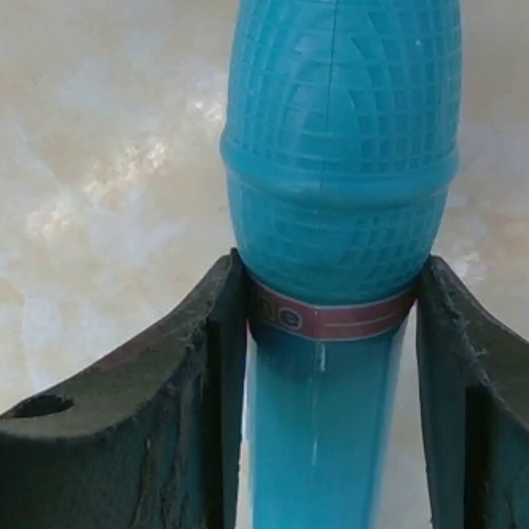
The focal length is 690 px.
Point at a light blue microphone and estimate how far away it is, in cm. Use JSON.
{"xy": [338, 144], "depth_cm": 11.1}
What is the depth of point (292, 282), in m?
0.126
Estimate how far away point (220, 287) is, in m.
0.119
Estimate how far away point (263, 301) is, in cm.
13.2
